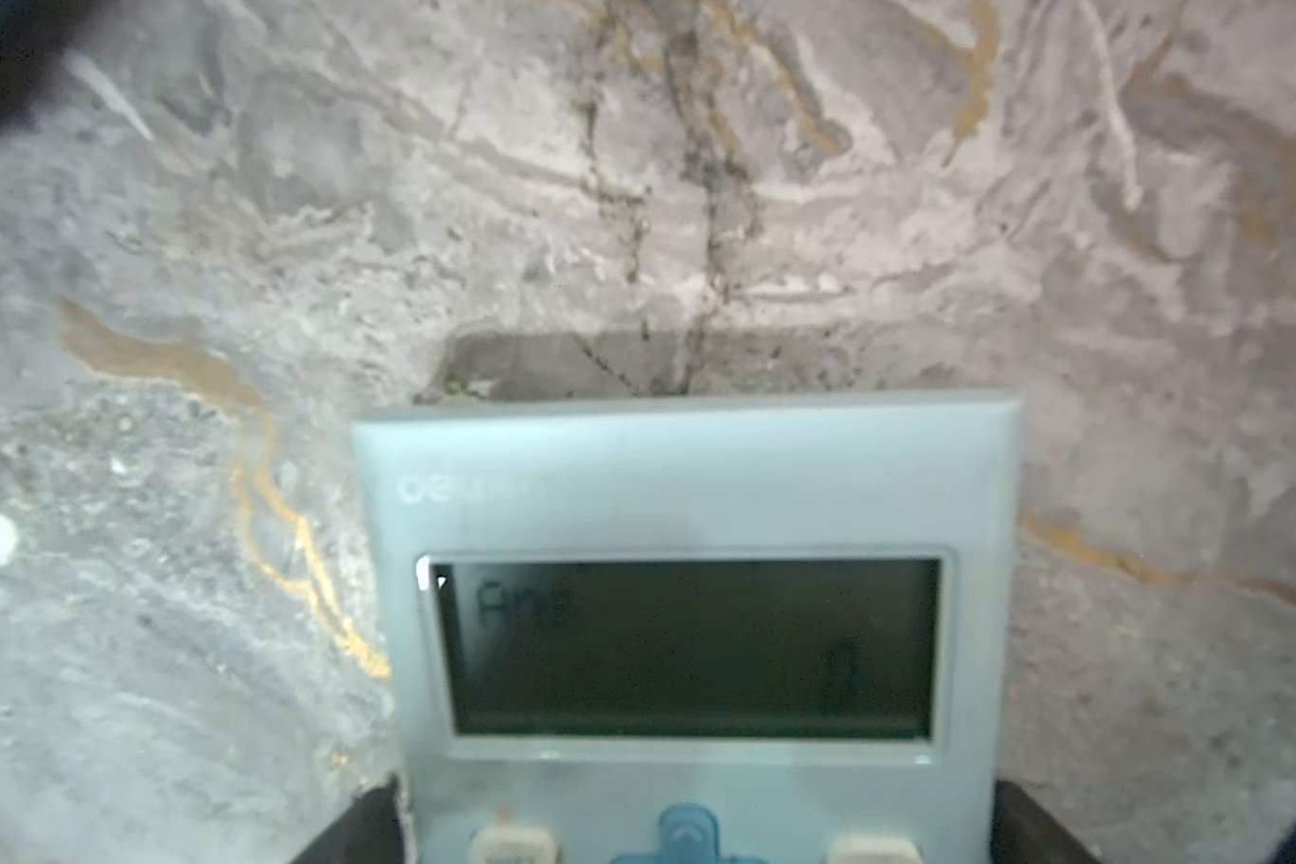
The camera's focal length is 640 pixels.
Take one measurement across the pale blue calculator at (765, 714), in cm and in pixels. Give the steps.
Actual size ≈ 7.3 cm
Endpoints: (396, 714), (999, 714)
Size in pixels = 999 - 396 = 603 px
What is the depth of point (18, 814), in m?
0.111
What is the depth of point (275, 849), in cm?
10.8
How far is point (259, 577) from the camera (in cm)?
9.7
